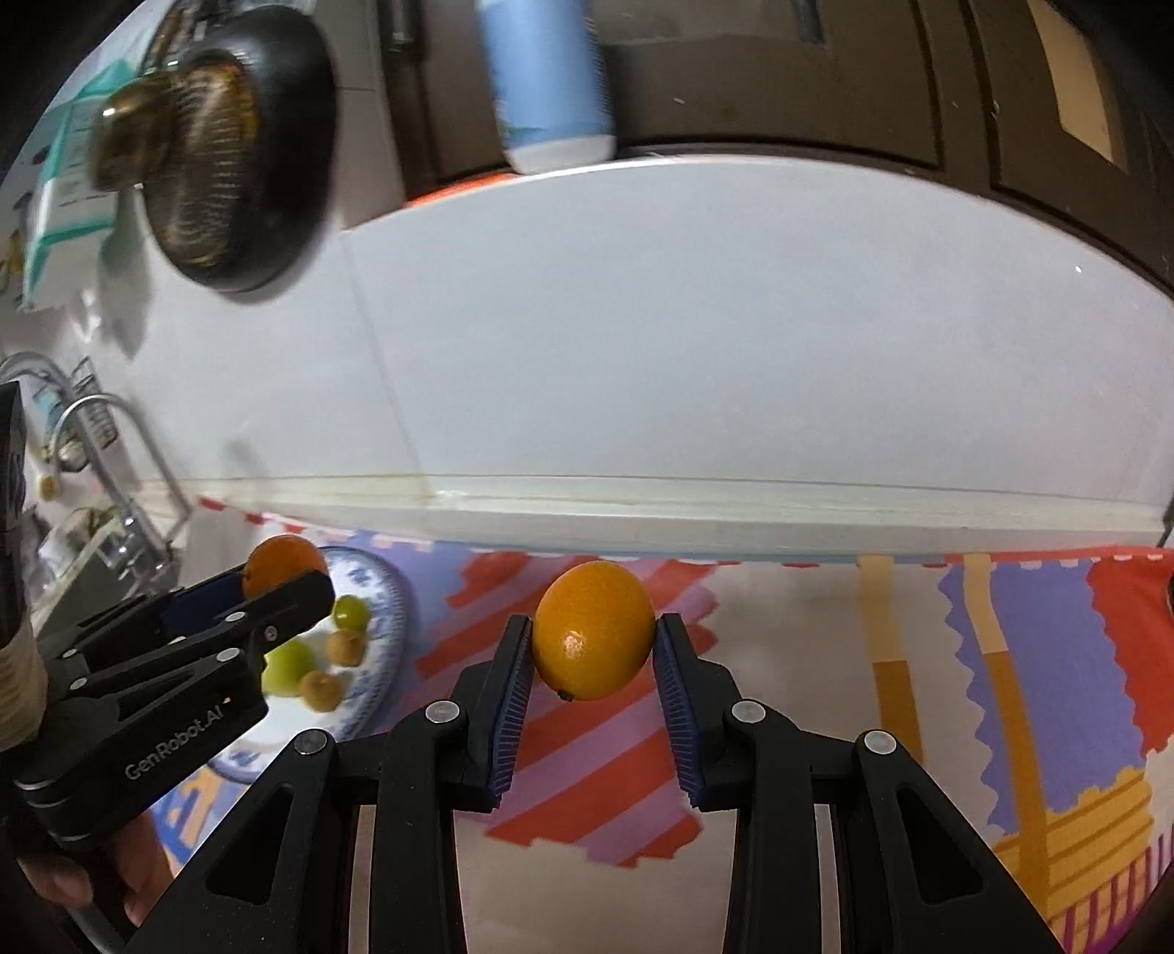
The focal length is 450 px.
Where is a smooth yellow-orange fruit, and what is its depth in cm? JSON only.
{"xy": [592, 639], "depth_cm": 10.4}
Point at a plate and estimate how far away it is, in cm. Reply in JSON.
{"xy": [388, 610], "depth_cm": 28.9}
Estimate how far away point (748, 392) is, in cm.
23.3
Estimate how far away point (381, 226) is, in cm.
20.5
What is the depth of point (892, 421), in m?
0.219
